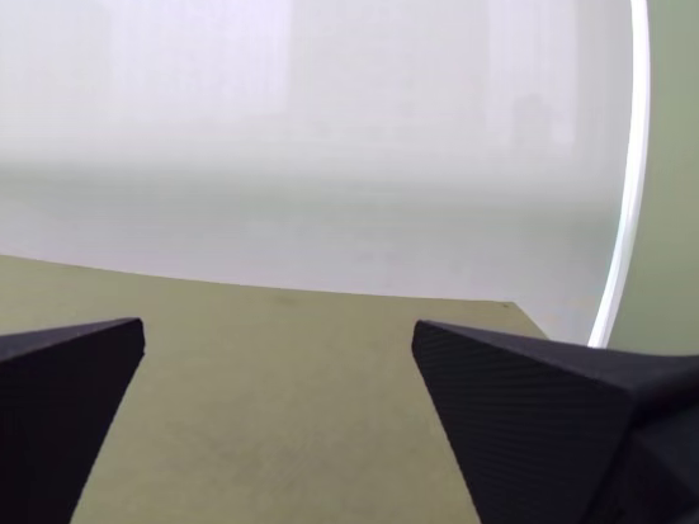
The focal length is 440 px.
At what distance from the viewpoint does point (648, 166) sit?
61.8 centimetres

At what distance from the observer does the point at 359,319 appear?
0.497 m

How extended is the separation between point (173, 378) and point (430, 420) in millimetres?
212

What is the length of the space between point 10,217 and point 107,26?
0.383m

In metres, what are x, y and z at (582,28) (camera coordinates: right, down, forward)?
(0.403, -0.364, 0.568)

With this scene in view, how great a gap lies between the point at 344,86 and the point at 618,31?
0.506 m

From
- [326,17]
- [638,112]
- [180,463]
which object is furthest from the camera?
[638,112]

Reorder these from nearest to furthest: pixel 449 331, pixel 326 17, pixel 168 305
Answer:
pixel 449 331, pixel 168 305, pixel 326 17

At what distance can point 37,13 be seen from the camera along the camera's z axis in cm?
49.4

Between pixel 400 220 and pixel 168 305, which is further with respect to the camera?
pixel 400 220

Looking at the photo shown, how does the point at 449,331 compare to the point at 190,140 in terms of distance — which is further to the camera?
the point at 190,140

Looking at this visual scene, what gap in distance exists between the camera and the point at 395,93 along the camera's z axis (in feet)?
1.928

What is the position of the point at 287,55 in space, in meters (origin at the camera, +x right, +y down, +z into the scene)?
(-0.081, -0.290, 0.560)

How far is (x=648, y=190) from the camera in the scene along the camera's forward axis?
63.0 centimetres

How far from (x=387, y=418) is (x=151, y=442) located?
0.175 m

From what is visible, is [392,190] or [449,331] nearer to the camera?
[449,331]

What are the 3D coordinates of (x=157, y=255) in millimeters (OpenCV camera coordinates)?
(-298, -7, 637)

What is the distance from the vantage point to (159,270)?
25.37 inches

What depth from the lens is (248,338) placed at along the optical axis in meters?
0.426

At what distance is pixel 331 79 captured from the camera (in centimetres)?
57.6

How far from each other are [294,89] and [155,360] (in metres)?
0.412

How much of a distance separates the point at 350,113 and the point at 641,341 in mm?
707

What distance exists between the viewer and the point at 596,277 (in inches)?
27.73
